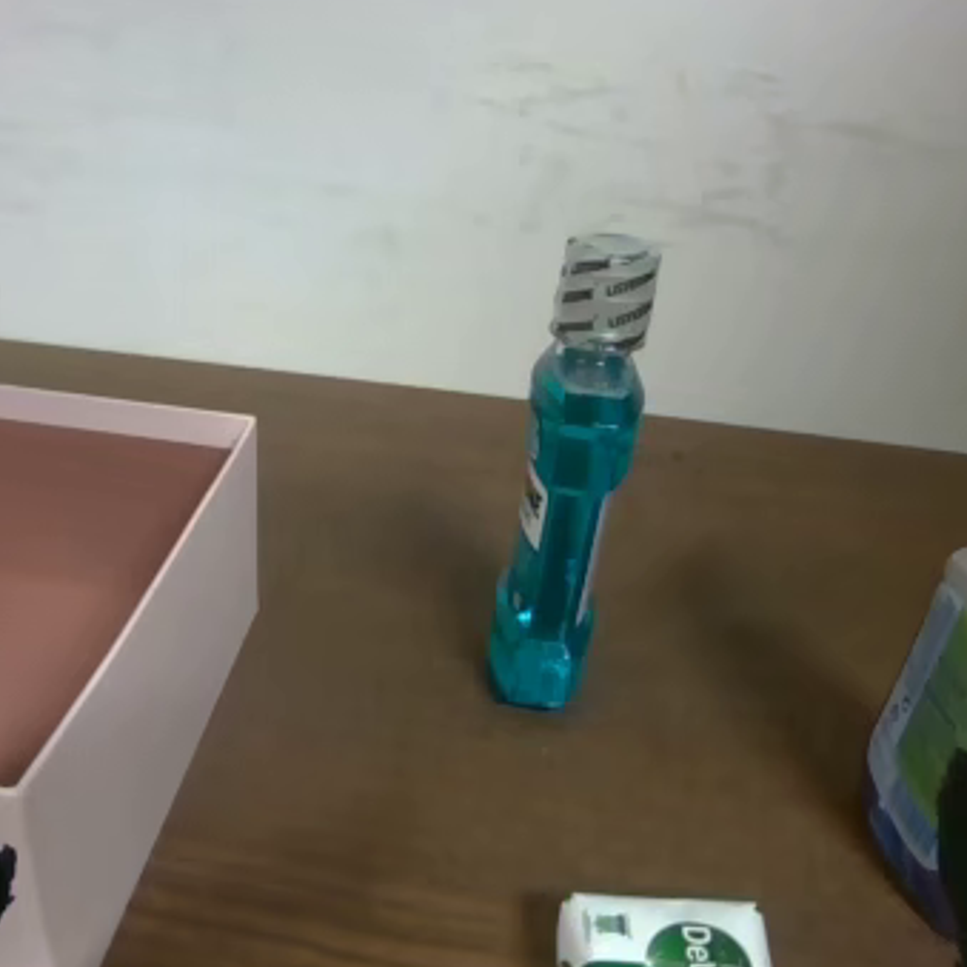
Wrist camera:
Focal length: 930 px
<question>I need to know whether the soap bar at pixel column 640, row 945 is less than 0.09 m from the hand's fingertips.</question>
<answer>Nope.</answer>
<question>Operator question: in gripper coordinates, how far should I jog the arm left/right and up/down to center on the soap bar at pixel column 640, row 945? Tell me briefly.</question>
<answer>Move 0.057 m right and 0.139 m down.</answer>
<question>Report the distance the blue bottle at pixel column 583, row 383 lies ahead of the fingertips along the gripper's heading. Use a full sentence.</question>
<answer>Measured along the approach axis, the fingertips are short of the blue bottle at pixel column 583, row 383 by 0.214 m.</answer>
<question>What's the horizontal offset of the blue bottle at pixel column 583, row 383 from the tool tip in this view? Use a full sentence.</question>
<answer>To line the gripper up with the blue bottle at pixel column 583, row 383, it needs to move 0.051 m right.</answer>
